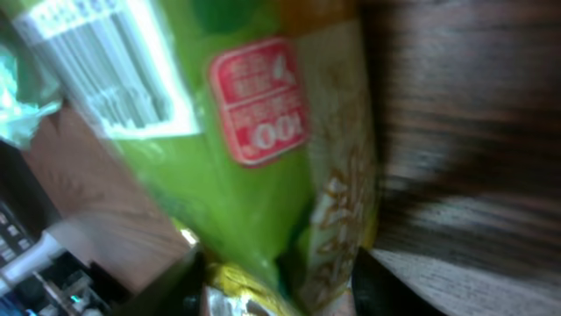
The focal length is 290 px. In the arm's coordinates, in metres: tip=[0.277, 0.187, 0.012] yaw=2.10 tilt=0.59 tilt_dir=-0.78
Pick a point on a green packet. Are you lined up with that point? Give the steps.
Green packet: pixel (244, 148)
Where the gripper would land: (312, 216)
Gap right in the image ≈ 0.003 m
Gap up in the image ≈ 0.053 m
Image right, in the arm's axes = (cos(yaw), sin(yaw)) = (cos(2.10), sin(2.10)) = (-0.505, 0.863)
Image up, in the arm's axes = (-sin(yaw), cos(yaw)) = (-0.863, -0.505)
Move = gap right × image right + gap up × image up = 0.003 × (-0.505, 0.863) + 0.053 × (-0.863, -0.505) = (-0.047, -0.024) m
Goal = tip + move = (0.277, 0.187) + (-0.047, -0.024) = (0.230, 0.163) m
Distance to move = √((-0.047)² + (-0.024)²) = 0.053 m
Lined up (within 0.02 m)? 0.053 ≥ 0.02, so no
